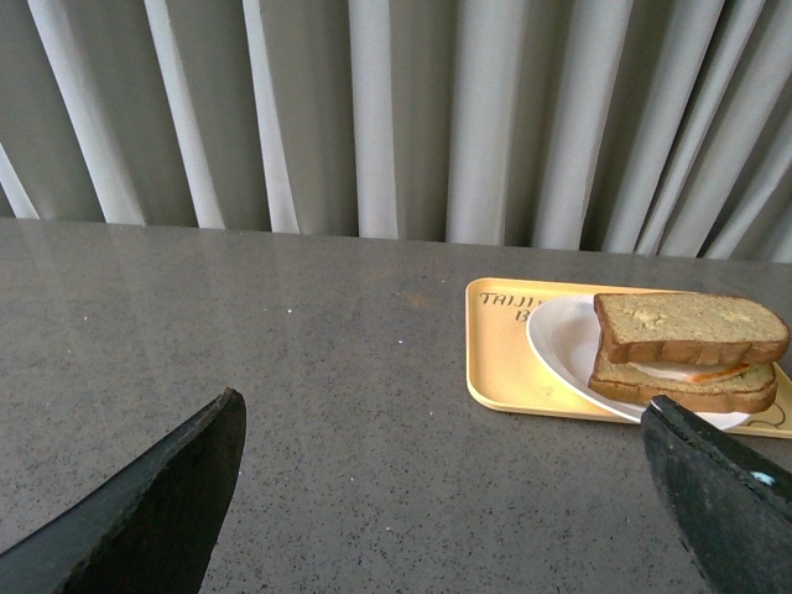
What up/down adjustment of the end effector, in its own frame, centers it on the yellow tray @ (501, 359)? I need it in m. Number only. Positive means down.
+0.226
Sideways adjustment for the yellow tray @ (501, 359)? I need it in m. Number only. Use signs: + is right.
+0.098
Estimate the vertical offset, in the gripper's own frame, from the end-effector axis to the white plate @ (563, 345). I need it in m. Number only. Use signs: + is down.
+0.208
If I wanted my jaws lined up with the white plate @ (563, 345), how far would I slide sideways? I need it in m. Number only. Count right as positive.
+0.156
